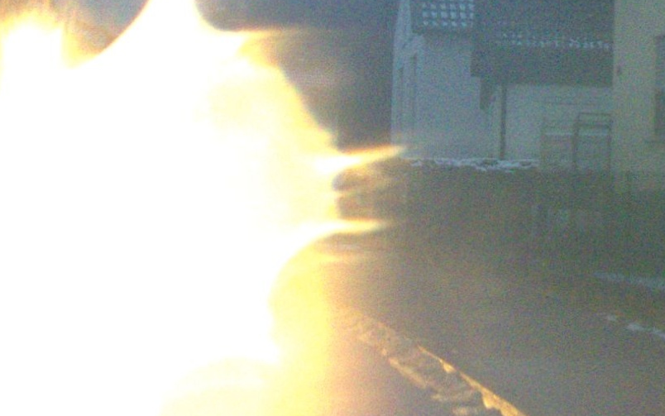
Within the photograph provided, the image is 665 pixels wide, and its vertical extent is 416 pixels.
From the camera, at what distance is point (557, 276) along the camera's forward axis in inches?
1183

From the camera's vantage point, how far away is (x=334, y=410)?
657 inches

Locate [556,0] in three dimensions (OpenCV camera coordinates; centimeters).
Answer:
(469, -431, 5917)

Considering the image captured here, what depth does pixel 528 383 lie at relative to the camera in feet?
57.2

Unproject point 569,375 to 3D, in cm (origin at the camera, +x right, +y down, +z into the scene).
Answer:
(153, 107, 1836)

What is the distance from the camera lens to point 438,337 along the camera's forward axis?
21.5m

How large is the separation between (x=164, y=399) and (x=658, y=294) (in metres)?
8.25

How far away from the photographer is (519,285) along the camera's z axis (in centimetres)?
3117

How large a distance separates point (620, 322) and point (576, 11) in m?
35.4

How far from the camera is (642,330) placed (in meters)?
23.2

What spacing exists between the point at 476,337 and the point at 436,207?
27803 millimetres

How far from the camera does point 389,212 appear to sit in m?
49.2

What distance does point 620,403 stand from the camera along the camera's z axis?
668 inches

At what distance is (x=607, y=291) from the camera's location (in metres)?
27.0

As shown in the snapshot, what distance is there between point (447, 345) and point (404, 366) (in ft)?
3.66

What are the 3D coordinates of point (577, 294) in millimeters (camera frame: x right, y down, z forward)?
(2501, 877, 28862)
